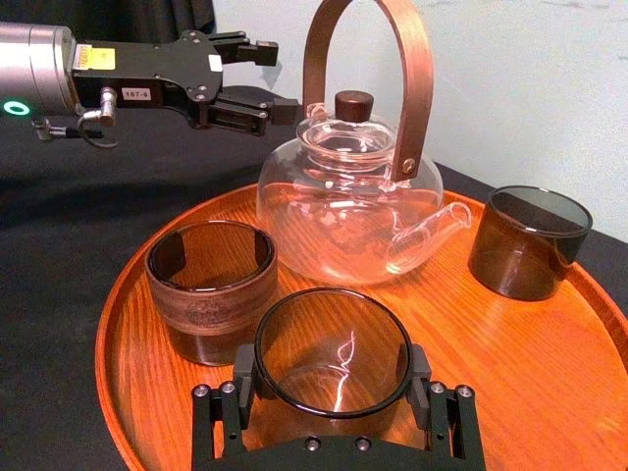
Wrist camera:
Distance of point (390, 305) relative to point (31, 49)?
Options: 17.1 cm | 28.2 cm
28.2 cm
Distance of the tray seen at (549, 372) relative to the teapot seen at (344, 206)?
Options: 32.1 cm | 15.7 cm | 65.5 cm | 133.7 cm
15.7 cm
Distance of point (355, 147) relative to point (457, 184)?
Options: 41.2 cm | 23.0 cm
23.0 cm
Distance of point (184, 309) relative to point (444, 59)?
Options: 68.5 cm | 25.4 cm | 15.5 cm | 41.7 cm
41.7 cm
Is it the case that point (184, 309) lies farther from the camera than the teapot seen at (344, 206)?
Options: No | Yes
No
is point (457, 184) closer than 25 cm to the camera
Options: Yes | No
No
